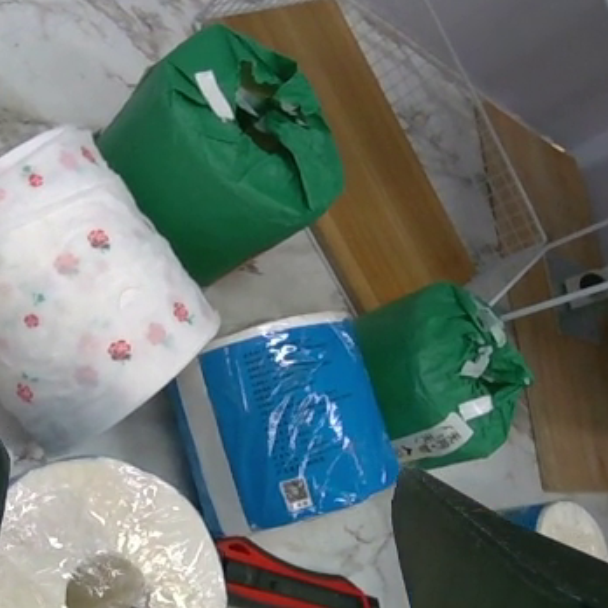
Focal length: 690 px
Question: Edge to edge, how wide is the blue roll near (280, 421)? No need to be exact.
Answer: 106 millimeters.

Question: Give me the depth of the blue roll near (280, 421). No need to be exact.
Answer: 342 millimeters.

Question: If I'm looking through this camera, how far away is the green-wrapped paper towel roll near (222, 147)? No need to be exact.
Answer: 331 millimeters.

